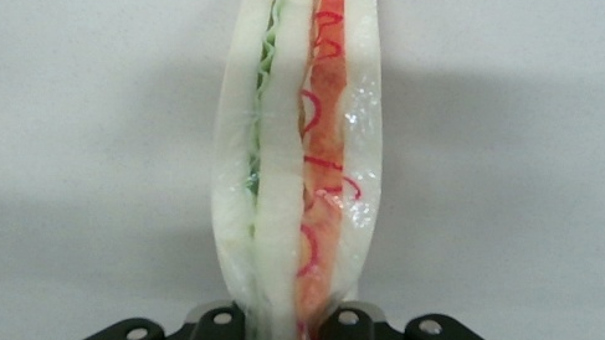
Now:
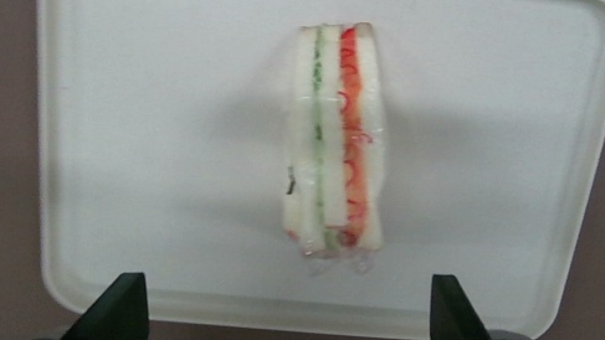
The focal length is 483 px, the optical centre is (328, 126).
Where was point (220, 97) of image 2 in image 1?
[132, 99]
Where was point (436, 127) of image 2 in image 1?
[477, 134]
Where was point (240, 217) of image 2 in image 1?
[179, 280]
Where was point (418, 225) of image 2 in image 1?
[449, 280]
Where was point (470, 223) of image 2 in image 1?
[527, 275]
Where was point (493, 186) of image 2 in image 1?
[563, 220]
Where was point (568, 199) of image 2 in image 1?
out of view
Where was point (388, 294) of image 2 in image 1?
out of view
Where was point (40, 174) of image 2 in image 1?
out of view
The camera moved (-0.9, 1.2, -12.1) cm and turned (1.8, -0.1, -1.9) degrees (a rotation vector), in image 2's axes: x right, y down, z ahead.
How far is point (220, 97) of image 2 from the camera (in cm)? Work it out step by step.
In image 1: (132, 99)
Lens distortion: small
Without the rotation = (132, 99) rotated by (-1.8, 0.1, 1.9) degrees = (134, 108)
Disparity in x = 134 - 220 = -86 px
Pixels from centre = 134 - 328 = -194 px
Depth = (focal length · move right - pixels from centre · move ahead) / disparity = (483 · (-0.9) - (-194) · (-12.1)) / (-86) = (-434.7 - 2347.4) / (-86) = -2782.1 / (-86) = 32.4 cm
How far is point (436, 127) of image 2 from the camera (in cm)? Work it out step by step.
In image 1: (477, 134)
Lens distortion: small
Without the rotation = (477, 134) rotated by (-1.8, 0.1, 1.9) degrees = (477, 154)
Disparity in x = 477 - 436 = 41 px
Pixels from centre = 477 - 328 = 149 px
Depth = (focal length · move right - pixels from centre · move ahead) / disparity = (483 · (-0.9) - 149 · (-12.1)) / 41 = (-434.7 - (-1802.9)) / 41 = 1368.2 / 41 = 33.4 cm
